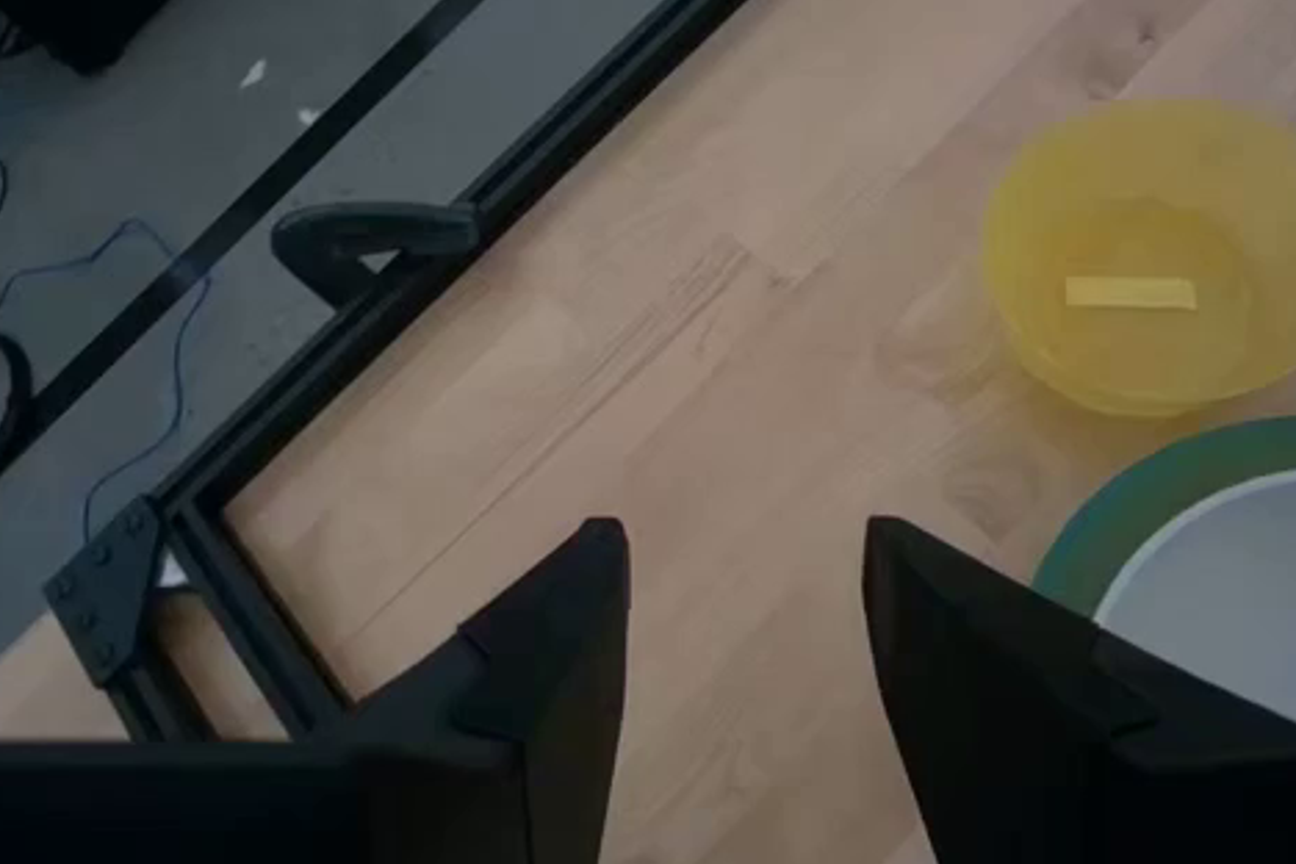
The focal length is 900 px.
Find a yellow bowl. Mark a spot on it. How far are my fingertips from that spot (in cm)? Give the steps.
Where the fingertips would meet: pixel (757, 563), depth: about 11.0 cm
Yellow bowl: pixel (1175, 228), depth: about 35.1 cm
Forward = object depth - fingertip depth = 35.1 - 11.0 = 24.1 cm
Right of the fingertips: about 18.8 cm
Down from the fingertips: about -8.9 cm
Distance = sqrt(forward^2 + right^2 + down^2) = sqrt(24.1^2 + 18.8^2 + (-8.9)^2) = 31.8 cm
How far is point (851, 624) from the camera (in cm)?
33.4
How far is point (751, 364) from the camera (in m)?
0.378
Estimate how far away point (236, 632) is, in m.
0.370
